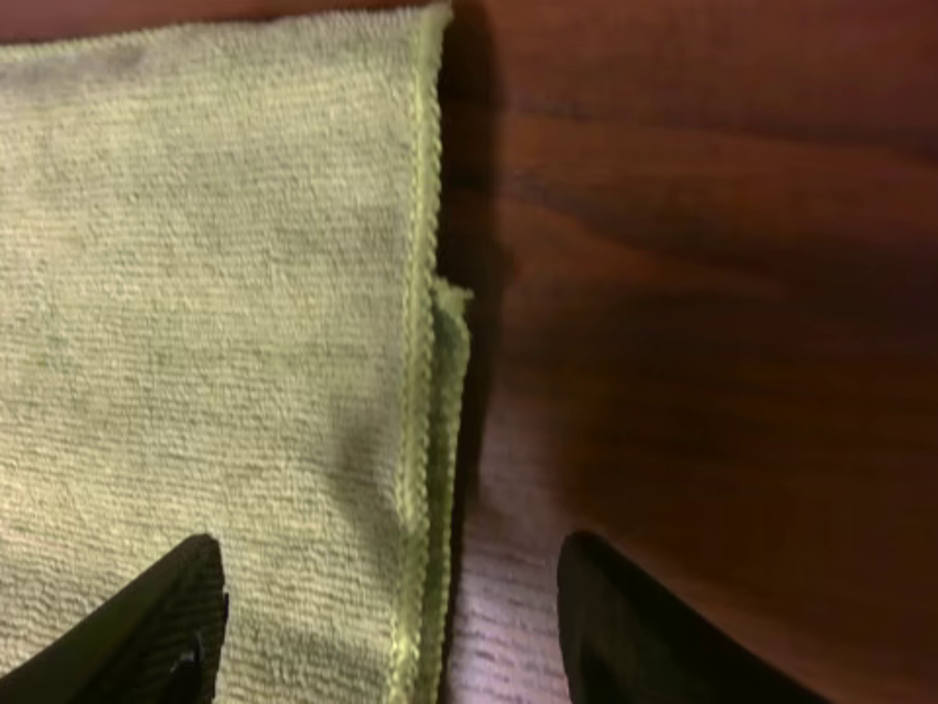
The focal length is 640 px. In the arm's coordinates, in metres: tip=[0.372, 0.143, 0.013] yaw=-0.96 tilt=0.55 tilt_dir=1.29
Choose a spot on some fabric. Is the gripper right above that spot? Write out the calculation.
Fabric: at (118, 335)
Spot straight below the gripper: (419, 546)
Offset right in the image ≈ -0.067 m
Offset up in the image ≈ 0.037 m
Image right, in the arm's axes = (cos(yaw), sin(yaw)) = (cos(-0.96), sin(-0.96)) = (0.574, -0.819)
Image up, in the arm's axes = (-sin(yaw), cos(yaw)) = (0.819, 0.574)
Move = offset right × image right + offset up × image up = -0.067 × (0.574, -0.819) + 0.037 × (0.819, 0.574) = (-0.008, 0.076) m
New position = tip + move = (0.372, 0.143) + (-0.008, 0.076) = (0.364, 0.219) m
Distance to move = √((-0.008)² + 0.076²) = 0.076 m
Lined up (within 0.02 m)? 0.076 ≥ 0.02, so no
